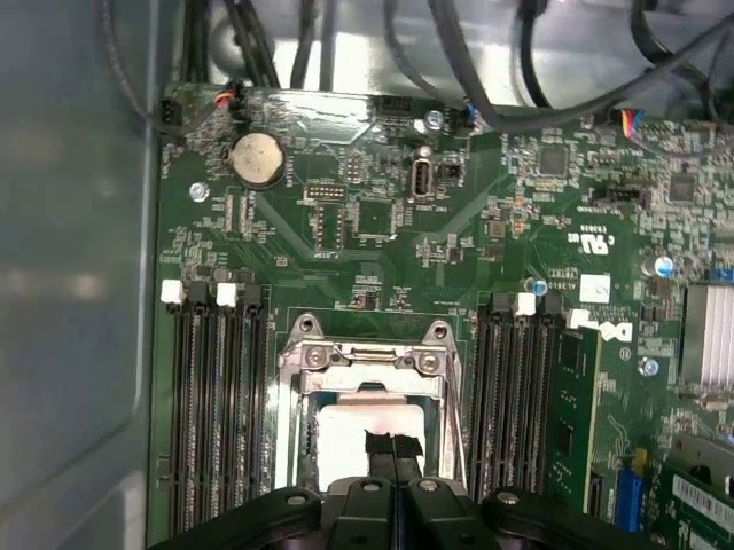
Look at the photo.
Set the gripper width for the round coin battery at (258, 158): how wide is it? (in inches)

Approximately 0.9 inches.

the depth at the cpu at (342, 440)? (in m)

That's 0.181 metres.

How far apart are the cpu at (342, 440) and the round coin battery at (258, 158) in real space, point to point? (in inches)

4.7 inches or so.

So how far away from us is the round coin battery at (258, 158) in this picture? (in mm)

The camera is 183 millimetres from the round coin battery at (258, 158).

